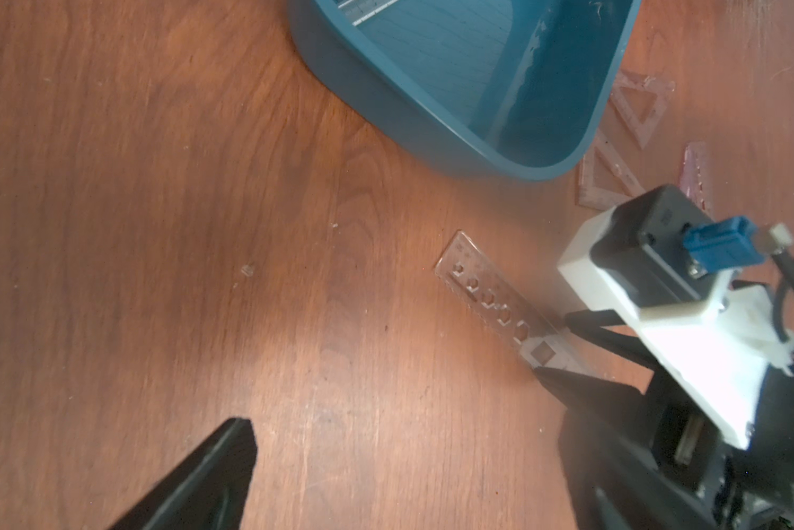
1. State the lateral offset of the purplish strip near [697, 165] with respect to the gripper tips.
Right by 27.6 cm.
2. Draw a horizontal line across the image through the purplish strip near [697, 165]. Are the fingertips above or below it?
Below.
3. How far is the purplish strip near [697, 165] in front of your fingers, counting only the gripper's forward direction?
26.6 cm.
